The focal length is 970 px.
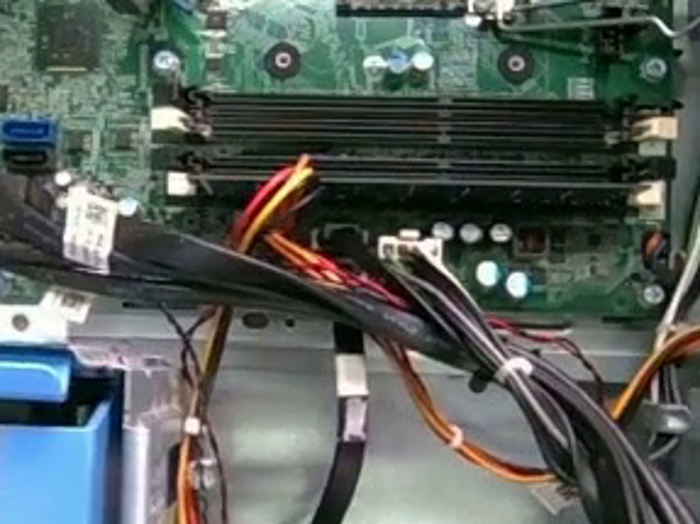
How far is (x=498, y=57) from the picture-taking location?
1.064 ft

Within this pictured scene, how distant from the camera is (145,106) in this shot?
316 millimetres

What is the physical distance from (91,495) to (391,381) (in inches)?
6.80

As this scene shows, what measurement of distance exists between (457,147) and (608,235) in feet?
0.182

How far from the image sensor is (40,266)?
0.826ft

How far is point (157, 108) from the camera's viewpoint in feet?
0.975

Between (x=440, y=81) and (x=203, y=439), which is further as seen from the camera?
(x=440, y=81)

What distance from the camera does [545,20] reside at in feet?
1.072

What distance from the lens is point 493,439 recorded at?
1.070 ft

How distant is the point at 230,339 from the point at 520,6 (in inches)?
5.54

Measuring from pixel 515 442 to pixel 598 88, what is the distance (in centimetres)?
11.7

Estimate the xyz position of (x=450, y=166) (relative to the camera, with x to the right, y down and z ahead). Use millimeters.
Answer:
(30, -29, 312)

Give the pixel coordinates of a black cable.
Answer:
[325,520]

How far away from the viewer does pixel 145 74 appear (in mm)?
317

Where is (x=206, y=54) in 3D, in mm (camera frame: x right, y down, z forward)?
(-48, -68, 319)

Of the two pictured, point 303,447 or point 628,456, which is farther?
point 303,447

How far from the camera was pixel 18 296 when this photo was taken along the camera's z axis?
0.307 m

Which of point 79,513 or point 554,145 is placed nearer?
point 79,513
